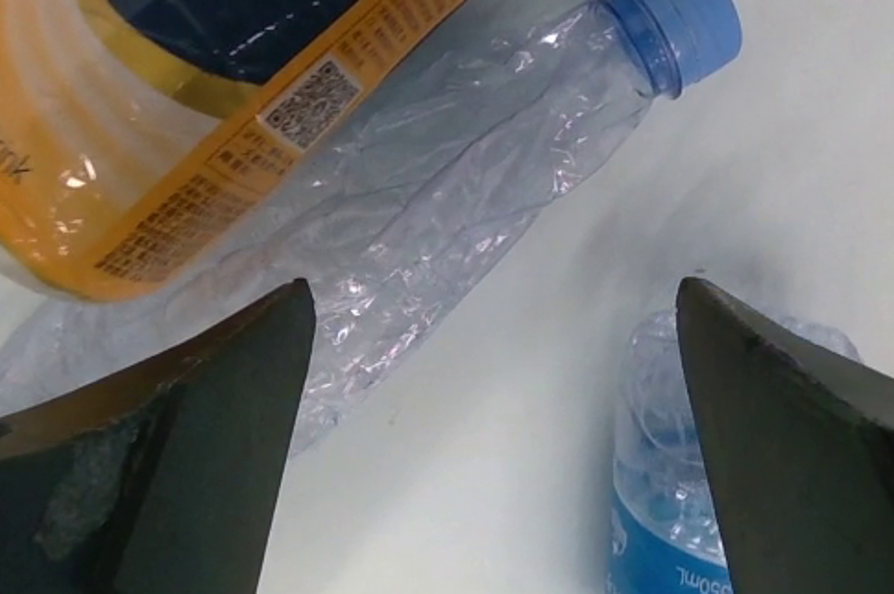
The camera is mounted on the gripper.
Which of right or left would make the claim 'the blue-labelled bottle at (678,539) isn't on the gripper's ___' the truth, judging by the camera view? Left.
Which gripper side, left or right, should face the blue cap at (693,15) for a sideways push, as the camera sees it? Right.
